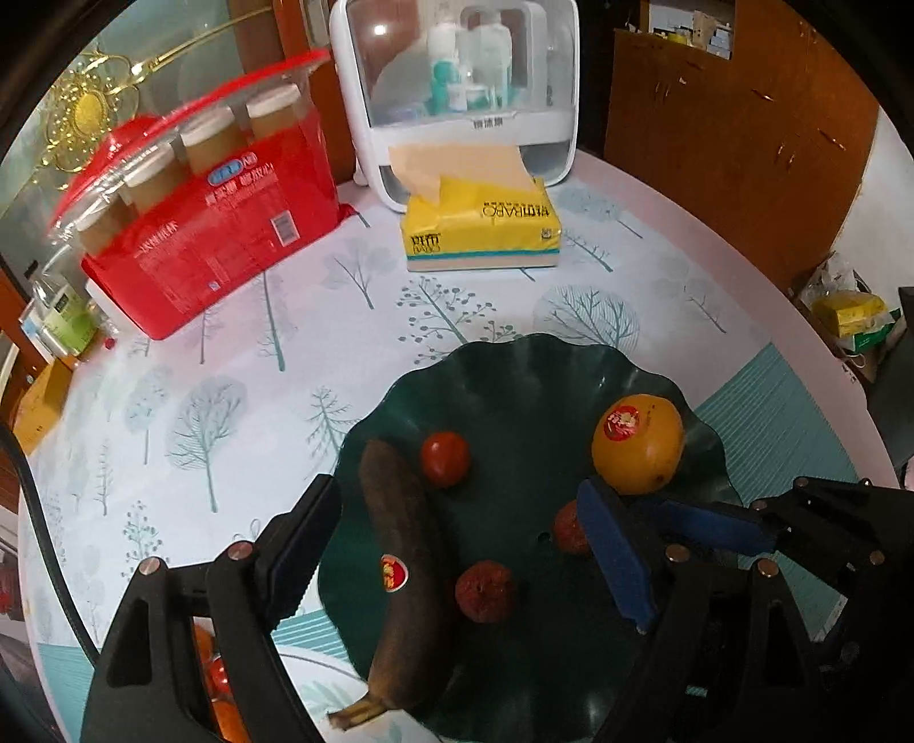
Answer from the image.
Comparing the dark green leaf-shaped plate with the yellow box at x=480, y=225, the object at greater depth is the yellow box.
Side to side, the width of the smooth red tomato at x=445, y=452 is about 26 mm.
